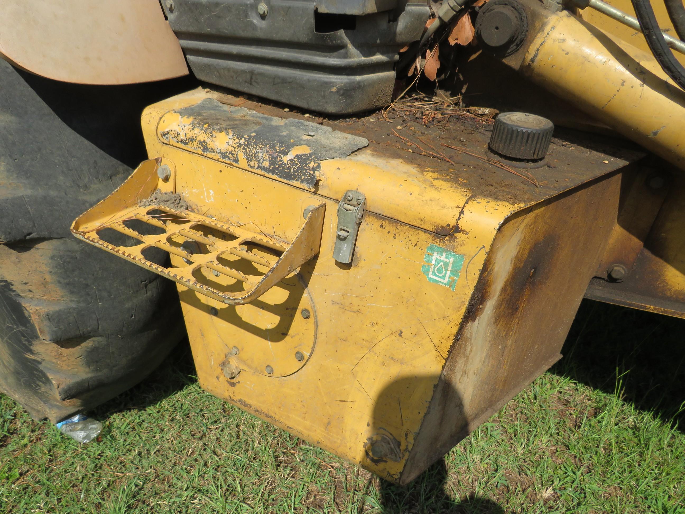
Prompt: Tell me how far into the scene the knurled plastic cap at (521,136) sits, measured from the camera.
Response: 114.4 cm.

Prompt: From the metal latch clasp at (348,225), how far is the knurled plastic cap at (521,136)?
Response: 30.2 cm.

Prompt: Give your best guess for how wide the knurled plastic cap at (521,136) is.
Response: 9.5 cm.

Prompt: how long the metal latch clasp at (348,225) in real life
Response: 11.0 cm.

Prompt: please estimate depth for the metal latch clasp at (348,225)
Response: 112.7 cm.

